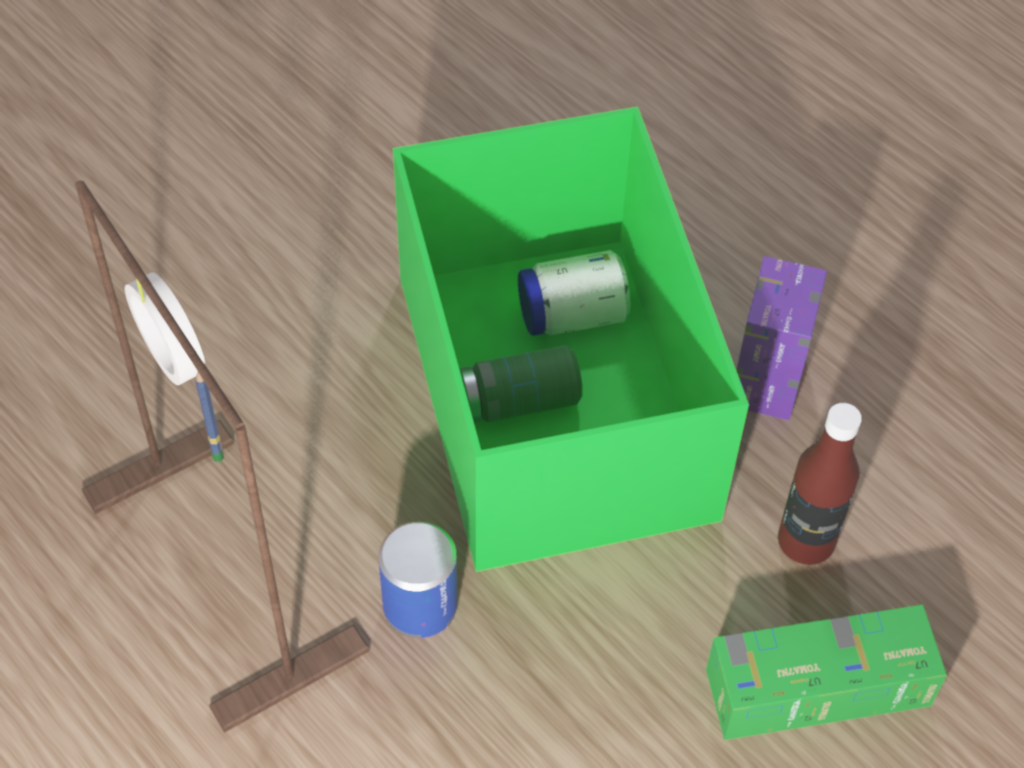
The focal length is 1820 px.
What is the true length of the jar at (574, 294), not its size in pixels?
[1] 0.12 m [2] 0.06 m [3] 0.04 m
[1] 0.12 m
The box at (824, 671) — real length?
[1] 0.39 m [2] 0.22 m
[2] 0.22 m
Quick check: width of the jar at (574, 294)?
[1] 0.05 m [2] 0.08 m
[2] 0.08 m
